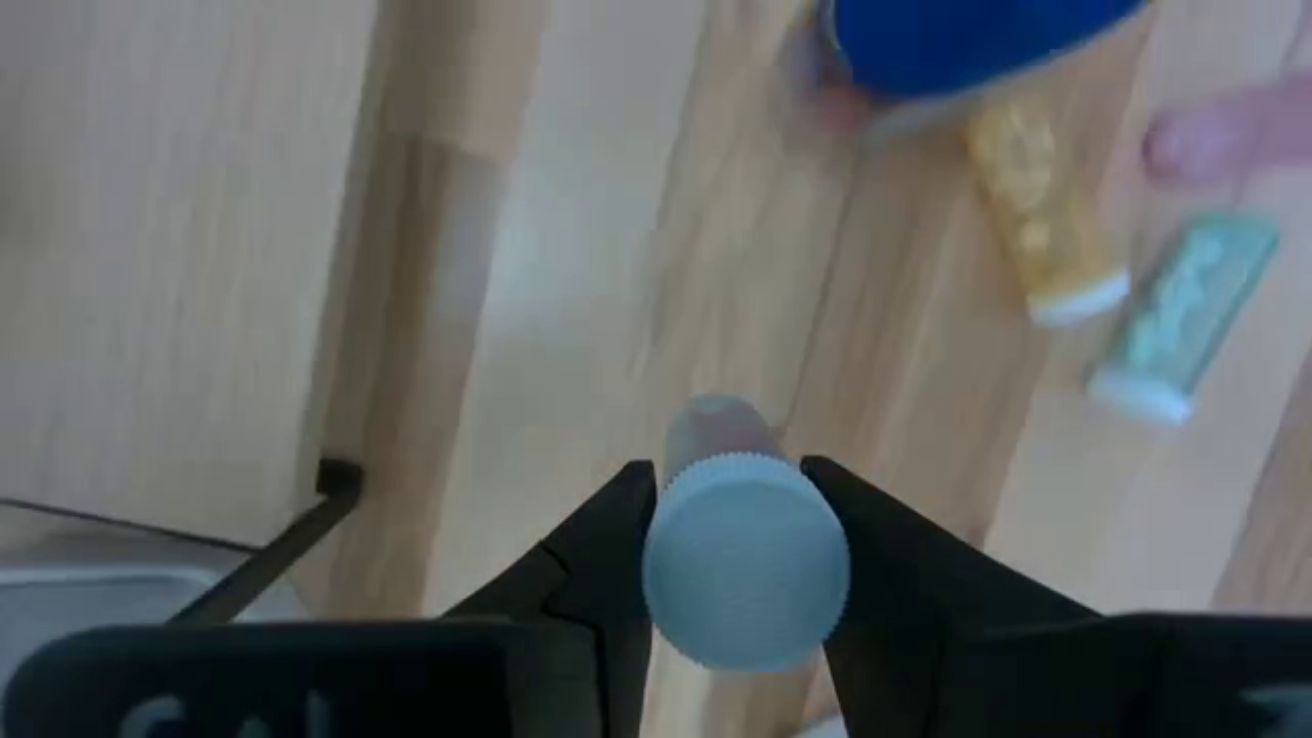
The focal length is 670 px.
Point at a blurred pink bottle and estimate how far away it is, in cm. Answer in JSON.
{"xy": [1228, 140], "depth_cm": 20.4}
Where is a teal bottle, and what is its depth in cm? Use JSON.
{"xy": [1171, 318], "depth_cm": 19.9}
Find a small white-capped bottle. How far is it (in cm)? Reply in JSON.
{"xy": [743, 564], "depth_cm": 7.6}
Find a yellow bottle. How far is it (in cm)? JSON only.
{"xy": [1036, 206], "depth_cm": 19.5}
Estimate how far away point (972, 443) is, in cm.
21.4
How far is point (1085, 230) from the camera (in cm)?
19.7
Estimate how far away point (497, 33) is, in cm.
18.7
